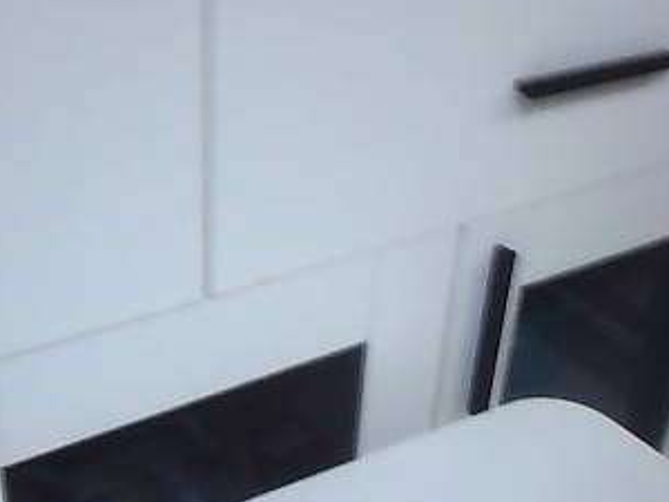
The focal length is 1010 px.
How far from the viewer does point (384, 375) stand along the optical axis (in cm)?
71.4

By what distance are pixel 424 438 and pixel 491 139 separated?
202mm

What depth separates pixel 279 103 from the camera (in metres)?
0.56

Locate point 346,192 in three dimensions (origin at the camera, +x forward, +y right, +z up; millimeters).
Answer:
(616, 7, 35)

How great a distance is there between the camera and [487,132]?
668 mm

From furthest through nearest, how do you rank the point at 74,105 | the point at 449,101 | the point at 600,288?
the point at 600,288
the point at 449,101
the point at 74,105

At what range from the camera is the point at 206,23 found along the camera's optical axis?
510 mm

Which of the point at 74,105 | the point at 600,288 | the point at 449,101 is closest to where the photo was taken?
the point at 74,105

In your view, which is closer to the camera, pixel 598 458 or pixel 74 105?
pixel 74 105

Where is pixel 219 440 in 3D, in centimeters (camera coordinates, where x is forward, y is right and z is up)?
(64.5, -7.4, -12.3)

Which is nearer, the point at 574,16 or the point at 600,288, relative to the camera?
the point at 574,16

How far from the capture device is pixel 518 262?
0.73 metres

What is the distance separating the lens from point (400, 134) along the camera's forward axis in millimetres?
623

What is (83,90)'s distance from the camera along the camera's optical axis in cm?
48.5

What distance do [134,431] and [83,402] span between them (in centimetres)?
4.6

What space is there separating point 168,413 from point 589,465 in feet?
0.90

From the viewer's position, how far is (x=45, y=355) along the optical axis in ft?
1.76

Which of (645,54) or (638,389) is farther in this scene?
(638,389)

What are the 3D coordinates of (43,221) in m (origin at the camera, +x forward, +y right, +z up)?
(0.501, -0.145, 0.014)

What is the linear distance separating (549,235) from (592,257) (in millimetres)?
67

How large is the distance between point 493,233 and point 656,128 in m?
0.16

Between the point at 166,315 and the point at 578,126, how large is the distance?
1.081ft

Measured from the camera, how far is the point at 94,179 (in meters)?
0.51
